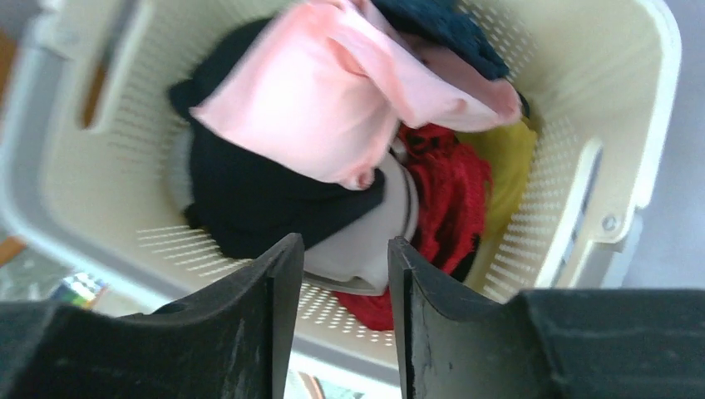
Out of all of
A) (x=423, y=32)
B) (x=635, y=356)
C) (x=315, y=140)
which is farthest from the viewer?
(x=315, y=140)

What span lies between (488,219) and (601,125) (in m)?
0.131

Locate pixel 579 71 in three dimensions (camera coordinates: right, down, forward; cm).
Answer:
(15.4, -8.8, 24.9)

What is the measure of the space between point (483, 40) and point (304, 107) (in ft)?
0.447

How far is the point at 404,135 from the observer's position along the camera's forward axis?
1.086ft

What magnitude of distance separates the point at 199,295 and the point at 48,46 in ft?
0.814

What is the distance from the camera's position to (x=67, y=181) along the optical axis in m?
0.258

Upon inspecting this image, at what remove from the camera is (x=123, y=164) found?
1.012 feet

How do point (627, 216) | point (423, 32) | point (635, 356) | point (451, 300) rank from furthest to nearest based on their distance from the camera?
point (423, 32), point (627, 216), point (451, 300), point (635, 356)

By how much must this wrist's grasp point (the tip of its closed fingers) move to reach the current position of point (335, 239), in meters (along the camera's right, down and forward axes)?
(-0.015, 0.018, 0.163)

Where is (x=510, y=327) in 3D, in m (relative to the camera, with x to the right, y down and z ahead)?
(0.016, 0.014, 0.038)

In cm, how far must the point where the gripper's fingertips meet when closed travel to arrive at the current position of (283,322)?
4.7

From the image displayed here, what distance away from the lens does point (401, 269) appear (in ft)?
0.338

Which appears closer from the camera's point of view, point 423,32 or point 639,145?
point 639,145

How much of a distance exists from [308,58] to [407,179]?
123mm

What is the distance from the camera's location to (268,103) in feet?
0.894

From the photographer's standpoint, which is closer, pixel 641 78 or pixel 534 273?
pixel 641 78

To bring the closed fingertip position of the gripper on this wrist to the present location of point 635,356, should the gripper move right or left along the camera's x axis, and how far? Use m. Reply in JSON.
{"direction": "right", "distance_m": 0.029}

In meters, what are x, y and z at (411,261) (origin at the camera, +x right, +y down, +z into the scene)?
(0.016, 0.019, 0.107)

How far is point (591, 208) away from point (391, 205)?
0.139m

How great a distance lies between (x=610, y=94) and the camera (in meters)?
0.230

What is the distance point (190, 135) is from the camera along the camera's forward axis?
1.048 ft

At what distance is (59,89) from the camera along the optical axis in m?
0.244

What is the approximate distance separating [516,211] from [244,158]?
25.2 centimetres

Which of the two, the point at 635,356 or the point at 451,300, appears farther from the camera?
the point at 451,300

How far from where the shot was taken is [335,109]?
28.4 cm

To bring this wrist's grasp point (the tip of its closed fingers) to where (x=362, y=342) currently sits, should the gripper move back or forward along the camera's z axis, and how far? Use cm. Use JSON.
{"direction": "forward", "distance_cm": 9.1}
